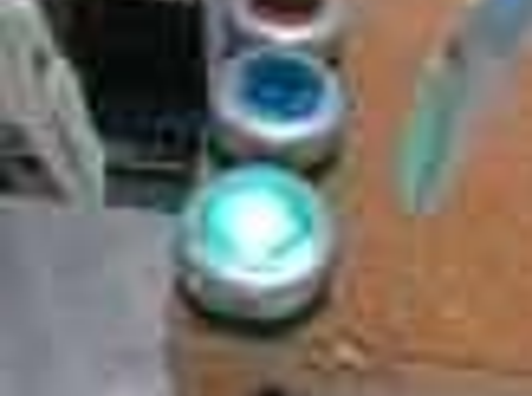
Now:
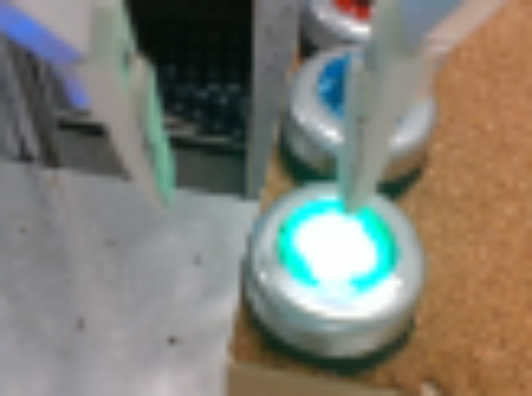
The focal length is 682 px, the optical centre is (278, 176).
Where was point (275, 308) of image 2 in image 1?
[204, 279]
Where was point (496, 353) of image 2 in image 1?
[405, 312]
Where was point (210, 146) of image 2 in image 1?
[169, 174]
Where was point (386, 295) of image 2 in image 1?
[301, 260]
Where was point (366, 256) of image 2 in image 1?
[282, 227]
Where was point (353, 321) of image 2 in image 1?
[271, 283]
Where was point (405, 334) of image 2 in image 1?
[322, 296]
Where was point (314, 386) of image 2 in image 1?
[244, 350]
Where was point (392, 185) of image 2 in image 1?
[309, 171]
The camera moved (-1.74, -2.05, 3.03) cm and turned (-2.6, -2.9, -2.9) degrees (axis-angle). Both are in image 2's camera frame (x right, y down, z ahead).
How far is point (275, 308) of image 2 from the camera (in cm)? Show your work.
Same point in image 1: (204, 279)
Lens distortion: small
Without the rotation = (204, 279) rotated by (2.6, 2.9, 2.9) degrees = (235, 244)
Shift in y = 244 - 308 = -64 px
Pixels from centre = 244 - 176 = 68 px
Depth = (focal length × move down - pixels from centre × move ahead) / shift = (682 × (-2.05) - 68 × 3.03) / (-64) = (-1398.1 - 206.04) / (-64) = -1604.14 / (-64) = 25.1 cm
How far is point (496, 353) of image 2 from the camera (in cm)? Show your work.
Same point in image 1: (405, 312)
Lens distortion: small
Without the rotation = (405, 312) rotated by (2.6, 2.9, 2.9) degrees = (434, 288)
Shift in y = 288 - 353 = -65 px
Pixels from centre = 288 - 176 = 112 px
Depth = (focal length × move down - pixels from centre × move ahead) / shift = (682 × (-2.05) - 112 × 3.03) / (-65) = (-1398.1 - 339.36) / (-65) = -1737.46 / (-65) = 26.7 cm
